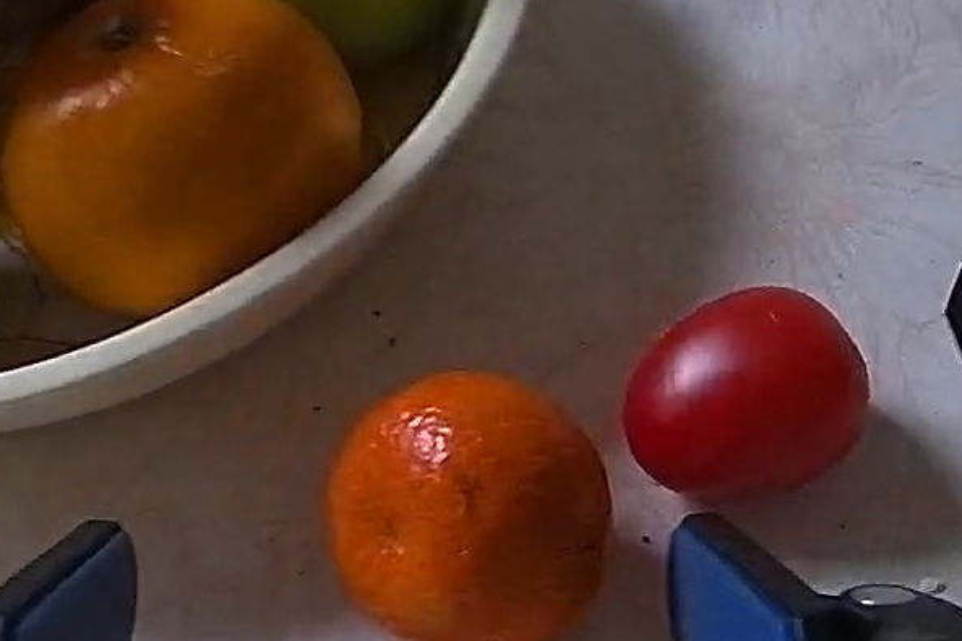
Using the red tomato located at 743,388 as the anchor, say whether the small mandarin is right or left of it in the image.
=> left
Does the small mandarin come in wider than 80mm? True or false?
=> false
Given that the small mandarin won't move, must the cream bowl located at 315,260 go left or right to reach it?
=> right
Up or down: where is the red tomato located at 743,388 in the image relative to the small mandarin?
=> up
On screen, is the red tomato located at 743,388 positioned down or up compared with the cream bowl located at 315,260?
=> down
